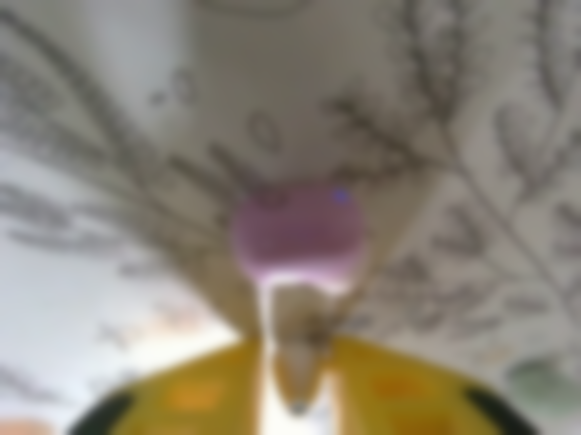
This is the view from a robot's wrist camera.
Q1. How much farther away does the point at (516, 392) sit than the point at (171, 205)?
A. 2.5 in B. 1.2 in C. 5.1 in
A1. A. 2.5 in

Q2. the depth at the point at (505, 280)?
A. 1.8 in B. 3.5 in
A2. B. 3.5 in

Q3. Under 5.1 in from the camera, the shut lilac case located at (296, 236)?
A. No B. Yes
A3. B. Yes

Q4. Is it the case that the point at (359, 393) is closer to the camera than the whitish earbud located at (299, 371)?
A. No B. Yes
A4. B. Yes

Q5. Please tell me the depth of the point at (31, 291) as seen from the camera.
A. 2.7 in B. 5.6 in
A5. A. 2.7 in

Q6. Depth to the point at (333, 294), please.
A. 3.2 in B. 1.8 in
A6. A. 3.2 in

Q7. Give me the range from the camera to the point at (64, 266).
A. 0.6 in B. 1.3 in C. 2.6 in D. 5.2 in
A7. C. 2.6 in

